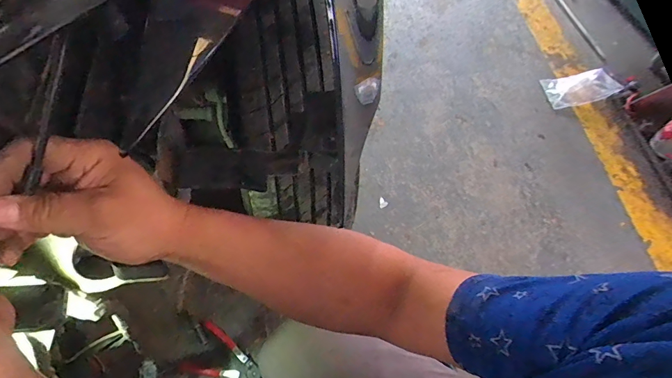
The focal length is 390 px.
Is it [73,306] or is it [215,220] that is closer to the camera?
[215,220]

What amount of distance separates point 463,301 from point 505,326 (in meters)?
0.036

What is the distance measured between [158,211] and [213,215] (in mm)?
46

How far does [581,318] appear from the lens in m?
0.245

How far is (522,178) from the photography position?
1089mm

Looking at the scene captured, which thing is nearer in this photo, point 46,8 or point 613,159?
point 46,8

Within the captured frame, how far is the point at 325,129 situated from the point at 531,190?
0.762 meters

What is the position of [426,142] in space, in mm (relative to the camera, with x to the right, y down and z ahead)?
(263, -136, 1116)

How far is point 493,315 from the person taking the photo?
285 millimetres

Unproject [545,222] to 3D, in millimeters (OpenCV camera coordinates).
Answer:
(560, 88, 1030)

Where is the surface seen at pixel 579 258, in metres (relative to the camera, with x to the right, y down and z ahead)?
(0.622, 0.178, 0.984)

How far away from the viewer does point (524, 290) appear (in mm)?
289

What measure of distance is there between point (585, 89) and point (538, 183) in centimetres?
45.3

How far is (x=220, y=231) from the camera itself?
0.309 m

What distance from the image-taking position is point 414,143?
1.111 metres

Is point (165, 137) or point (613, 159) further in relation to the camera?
point (613, 159)

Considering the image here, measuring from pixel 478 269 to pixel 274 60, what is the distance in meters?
0.721

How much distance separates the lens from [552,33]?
55.31 inches

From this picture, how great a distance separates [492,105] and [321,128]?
0.844 metres

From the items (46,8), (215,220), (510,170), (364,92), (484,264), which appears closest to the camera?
(46,8)

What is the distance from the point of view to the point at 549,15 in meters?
1.406

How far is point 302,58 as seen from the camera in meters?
0.510

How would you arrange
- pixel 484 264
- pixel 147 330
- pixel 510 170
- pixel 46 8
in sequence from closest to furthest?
pixel 46 8 → pixel 147 330 → pixel 484 264 → pixel 510 170
